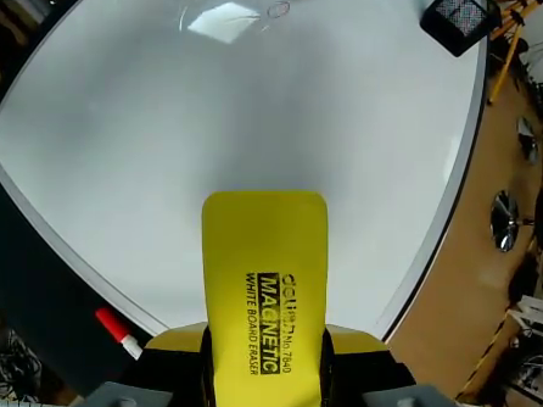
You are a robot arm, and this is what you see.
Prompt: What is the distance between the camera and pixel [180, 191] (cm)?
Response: 20.9

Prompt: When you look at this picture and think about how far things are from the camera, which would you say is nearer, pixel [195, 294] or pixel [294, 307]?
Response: pixel [294, 307]

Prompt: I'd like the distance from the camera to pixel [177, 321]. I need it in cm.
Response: 19.9

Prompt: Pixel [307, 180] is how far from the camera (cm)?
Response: 21.7

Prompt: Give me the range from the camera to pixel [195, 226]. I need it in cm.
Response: 20.7

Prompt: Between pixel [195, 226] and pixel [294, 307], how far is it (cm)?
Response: 13.7

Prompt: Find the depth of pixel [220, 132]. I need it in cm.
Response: 21.5

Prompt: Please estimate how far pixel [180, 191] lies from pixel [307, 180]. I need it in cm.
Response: 10.8

